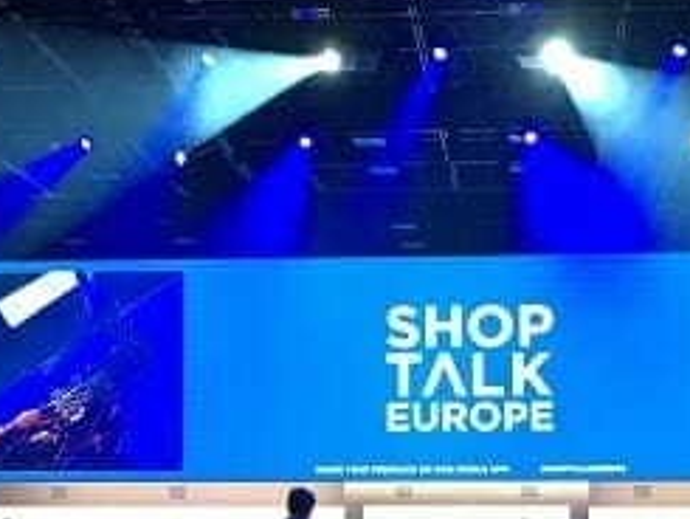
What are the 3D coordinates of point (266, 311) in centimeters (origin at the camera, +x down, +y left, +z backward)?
(69, 103, -2135)

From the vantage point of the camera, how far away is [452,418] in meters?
20.6

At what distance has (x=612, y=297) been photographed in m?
20.6

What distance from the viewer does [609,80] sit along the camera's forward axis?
18299mm

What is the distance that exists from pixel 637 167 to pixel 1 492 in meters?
9.67

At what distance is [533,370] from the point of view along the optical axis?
20569 millimetres

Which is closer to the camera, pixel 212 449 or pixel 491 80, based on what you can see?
pixel 491 80

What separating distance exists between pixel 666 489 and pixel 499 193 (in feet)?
16.9

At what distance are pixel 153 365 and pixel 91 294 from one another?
1.27m

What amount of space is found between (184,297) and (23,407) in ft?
8.53

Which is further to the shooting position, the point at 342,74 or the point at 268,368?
the point at 268,368

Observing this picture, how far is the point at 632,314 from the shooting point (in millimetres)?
20544

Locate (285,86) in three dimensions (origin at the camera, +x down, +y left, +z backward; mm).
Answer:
(-1955, 657, -18362)

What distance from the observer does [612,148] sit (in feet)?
67.0

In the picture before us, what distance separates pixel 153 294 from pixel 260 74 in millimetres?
4523

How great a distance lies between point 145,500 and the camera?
21887 millimetres

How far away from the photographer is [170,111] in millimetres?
19737

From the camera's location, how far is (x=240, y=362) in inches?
839

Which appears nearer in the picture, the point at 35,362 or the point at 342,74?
the point at 342,74

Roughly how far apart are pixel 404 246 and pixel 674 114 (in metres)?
5.33

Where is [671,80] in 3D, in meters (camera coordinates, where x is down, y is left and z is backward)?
(-2.05, -3.75, -18.29)
